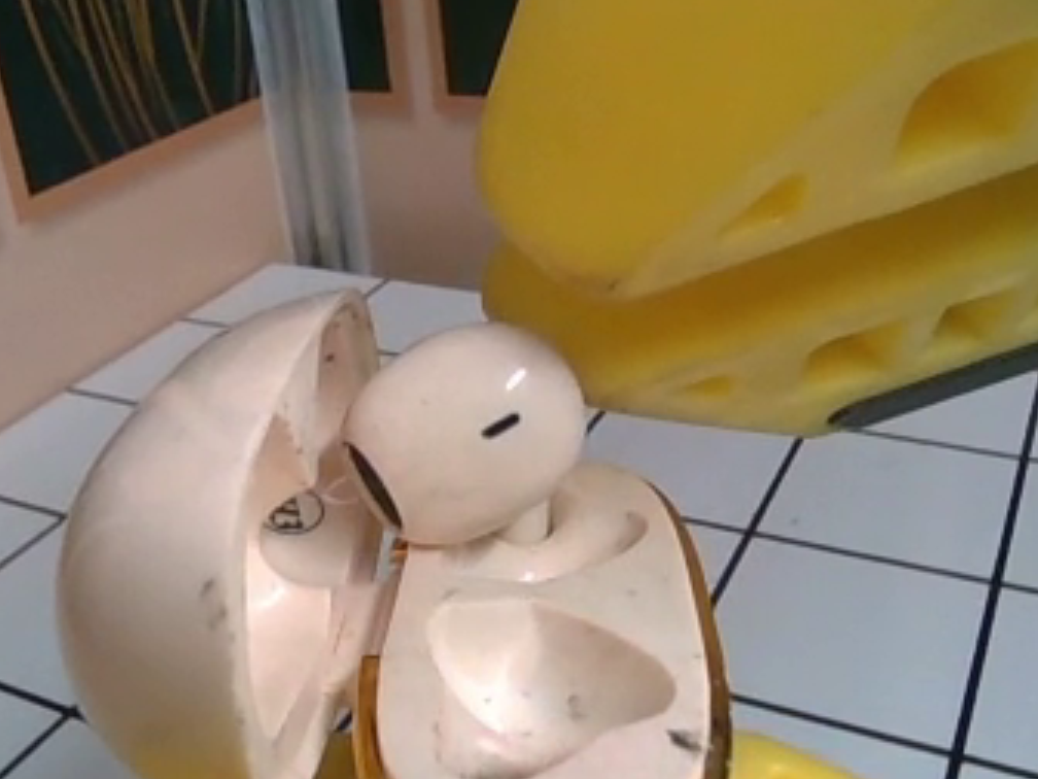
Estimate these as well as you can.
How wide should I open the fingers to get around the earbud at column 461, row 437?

roughly 1.7 cm

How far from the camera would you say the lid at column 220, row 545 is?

Somewhere near 6.3 cm.

